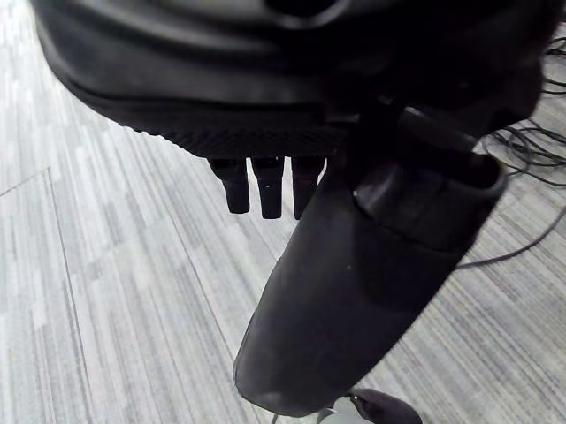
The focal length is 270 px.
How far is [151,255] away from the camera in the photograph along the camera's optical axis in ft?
2.270

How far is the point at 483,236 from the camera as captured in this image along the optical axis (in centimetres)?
56.2

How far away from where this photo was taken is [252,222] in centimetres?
67.4

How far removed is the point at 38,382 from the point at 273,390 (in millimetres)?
831

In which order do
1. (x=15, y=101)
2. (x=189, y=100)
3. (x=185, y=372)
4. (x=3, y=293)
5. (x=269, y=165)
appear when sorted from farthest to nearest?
(x=15, y=101) > (x=3, y=293) > (x=185, y=372) > (x=269, y=165) > (x=189, y=100)

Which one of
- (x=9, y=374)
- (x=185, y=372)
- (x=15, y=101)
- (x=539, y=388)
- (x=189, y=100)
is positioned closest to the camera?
(x=189, y=100)

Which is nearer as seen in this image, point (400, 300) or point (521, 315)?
point (400, 300)

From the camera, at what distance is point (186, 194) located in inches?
29.72

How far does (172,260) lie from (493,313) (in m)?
0.704

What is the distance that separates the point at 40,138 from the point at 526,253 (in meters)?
1.563

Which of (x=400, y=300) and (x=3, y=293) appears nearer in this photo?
(x=400, y=300)

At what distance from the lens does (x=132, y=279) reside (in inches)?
26.53

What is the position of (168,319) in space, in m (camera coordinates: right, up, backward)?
(-0.290, -0.216, -0.611)

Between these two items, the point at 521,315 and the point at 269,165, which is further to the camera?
the point at 521,315

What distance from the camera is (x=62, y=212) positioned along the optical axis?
0.827m

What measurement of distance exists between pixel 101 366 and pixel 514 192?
3.249 feet

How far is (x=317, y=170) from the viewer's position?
0.101m

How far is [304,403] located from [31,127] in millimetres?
1494

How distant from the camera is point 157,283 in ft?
2.150

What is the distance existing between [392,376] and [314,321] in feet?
1.682

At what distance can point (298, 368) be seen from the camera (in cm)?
9.0

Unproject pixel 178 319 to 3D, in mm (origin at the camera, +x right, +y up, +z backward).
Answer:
(-266, -214, -606)

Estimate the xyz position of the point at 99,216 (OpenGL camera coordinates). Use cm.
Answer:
(-57.8, 2.2, -78.9)
